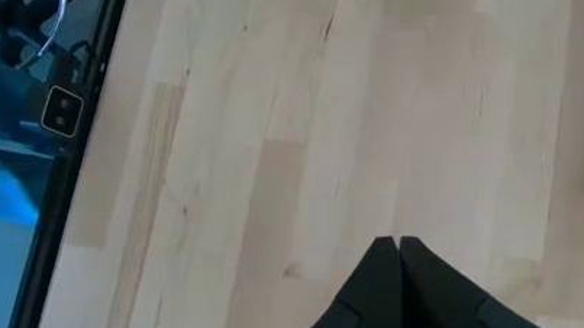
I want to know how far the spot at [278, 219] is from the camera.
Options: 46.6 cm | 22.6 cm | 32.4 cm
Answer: 46.6 cm
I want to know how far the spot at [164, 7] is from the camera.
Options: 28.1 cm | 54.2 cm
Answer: 54.2 cm
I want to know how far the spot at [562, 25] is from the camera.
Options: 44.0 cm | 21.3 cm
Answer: 44.0 cm
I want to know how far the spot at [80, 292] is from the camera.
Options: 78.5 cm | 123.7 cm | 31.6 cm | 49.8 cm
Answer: 49.8 cm
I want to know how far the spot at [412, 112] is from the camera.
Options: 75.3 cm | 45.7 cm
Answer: 45.7 cm
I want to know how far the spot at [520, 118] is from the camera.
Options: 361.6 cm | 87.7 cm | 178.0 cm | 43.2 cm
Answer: 43.2 cm
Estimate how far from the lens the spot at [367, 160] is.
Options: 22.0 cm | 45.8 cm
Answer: 45.8 cm
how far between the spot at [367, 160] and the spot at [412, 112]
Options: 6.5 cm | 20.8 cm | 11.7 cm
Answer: 6.5 cm
